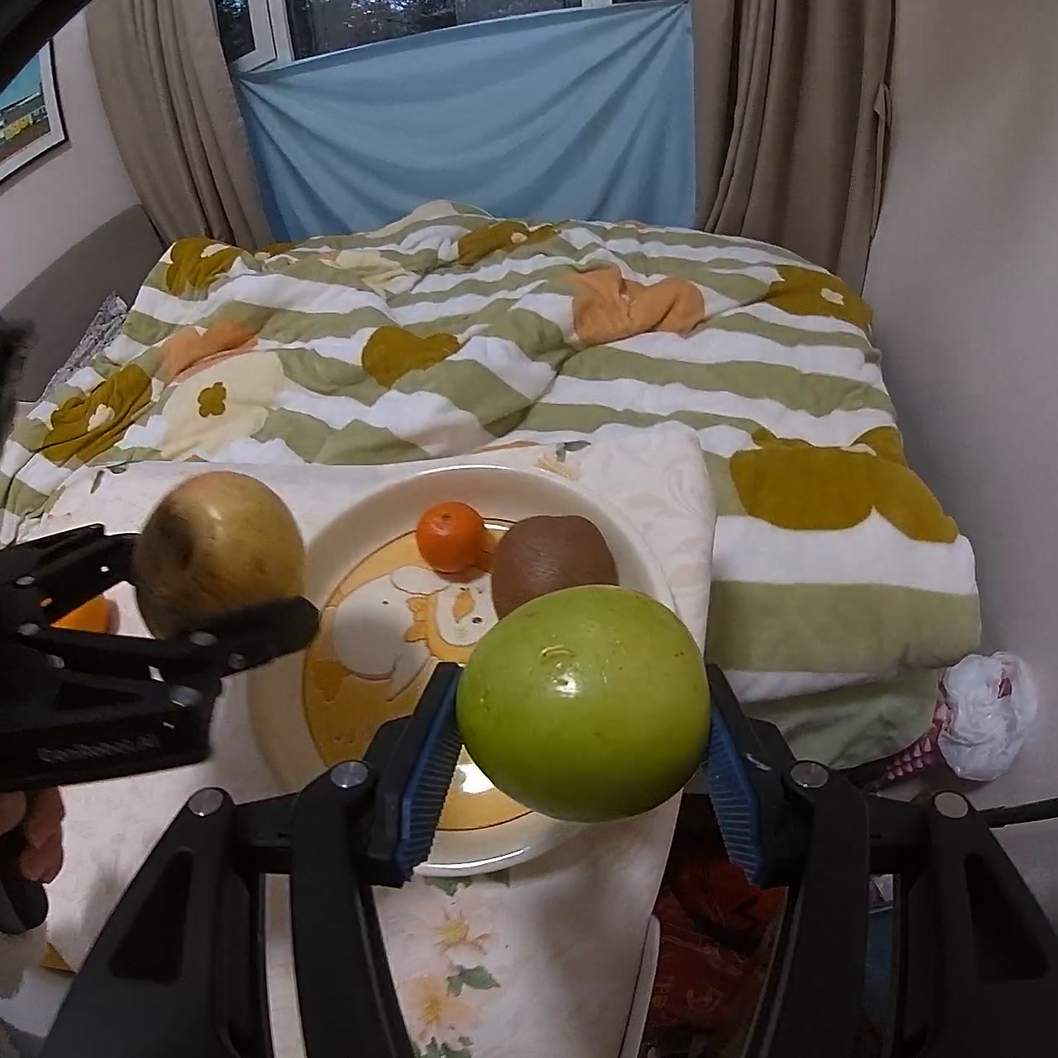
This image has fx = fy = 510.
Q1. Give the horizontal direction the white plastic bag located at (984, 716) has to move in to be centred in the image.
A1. Left

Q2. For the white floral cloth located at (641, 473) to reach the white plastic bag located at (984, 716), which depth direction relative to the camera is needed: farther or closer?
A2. Farther

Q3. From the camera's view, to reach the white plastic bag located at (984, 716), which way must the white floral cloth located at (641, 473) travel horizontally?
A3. Right

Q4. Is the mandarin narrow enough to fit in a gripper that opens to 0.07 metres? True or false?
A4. True

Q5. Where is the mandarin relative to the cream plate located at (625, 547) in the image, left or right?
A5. Left

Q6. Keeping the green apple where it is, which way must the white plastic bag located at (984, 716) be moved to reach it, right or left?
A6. Left

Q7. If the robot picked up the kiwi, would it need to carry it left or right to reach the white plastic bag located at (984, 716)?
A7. Right

